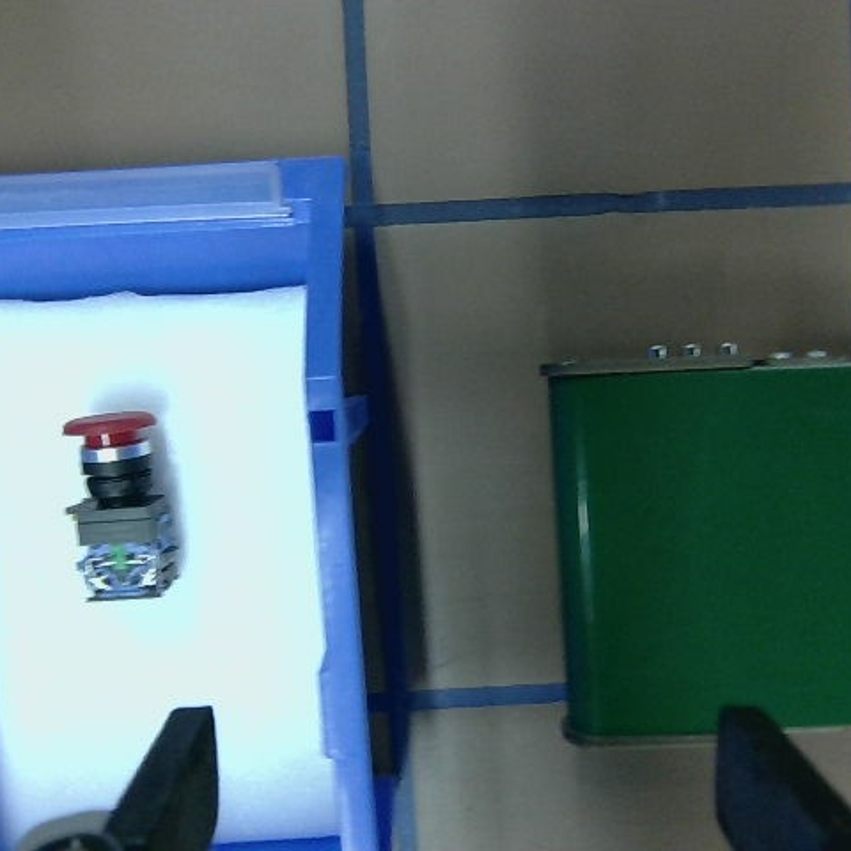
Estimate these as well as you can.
**Question:** In this wrist-cam shot, is the red-capped button at 100,429 on the left or the right side of the fingers? Tell me briefly.
**Answer:** Confirmed: left.

**Question:** Advance the TCP 10 inches along its approach direction: would it remain short of the red-capped button at 100,429? Yes or no?
**Answer:** No

**Question:** up/down in my cam frame to face the red-capped button at 100,429
Tell me briefly.
**Answer:** Up, in the image.

